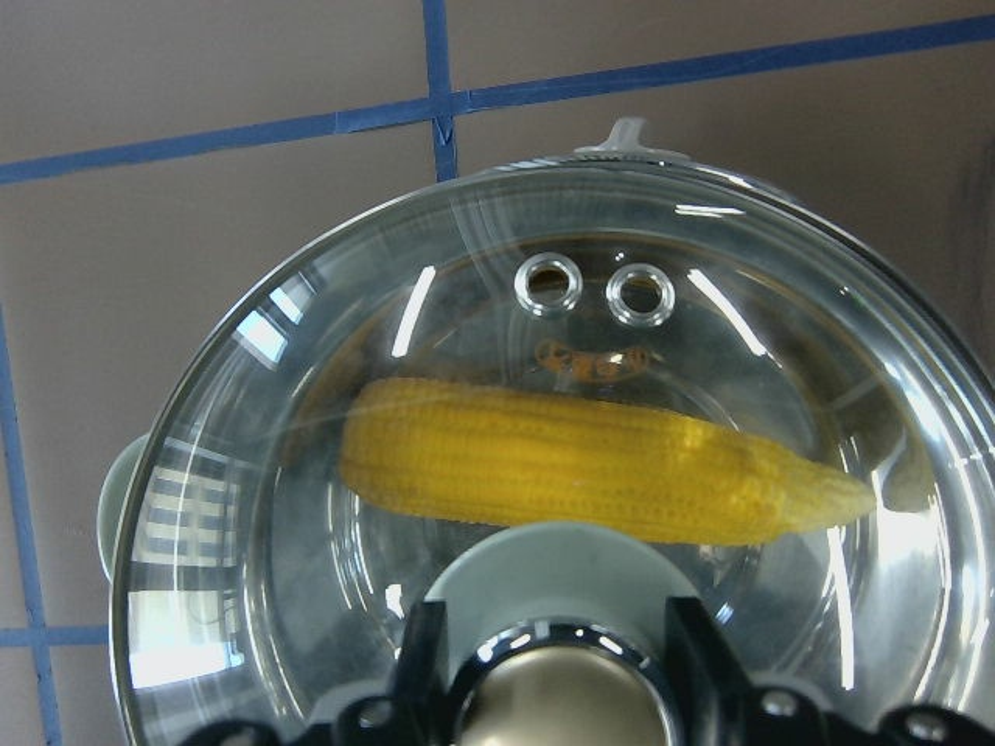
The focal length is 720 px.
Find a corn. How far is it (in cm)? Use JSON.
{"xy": [432, 449], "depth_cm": 23.7}
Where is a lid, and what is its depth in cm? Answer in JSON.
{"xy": [695, 280], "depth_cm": 22.6}
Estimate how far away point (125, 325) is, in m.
0.354
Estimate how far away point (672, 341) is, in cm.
25.6
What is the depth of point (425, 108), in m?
0.326
